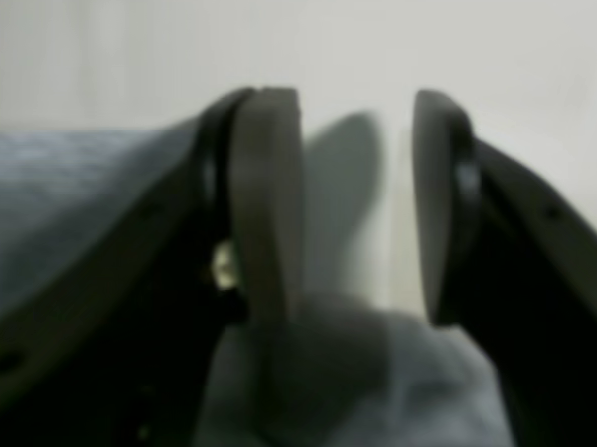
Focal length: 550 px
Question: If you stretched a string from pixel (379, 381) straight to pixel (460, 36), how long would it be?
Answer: Approx. 8.5 cm

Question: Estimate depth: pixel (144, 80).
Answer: Approx. 13.4 cm

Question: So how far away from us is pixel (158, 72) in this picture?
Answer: Approx. 13.3 cm

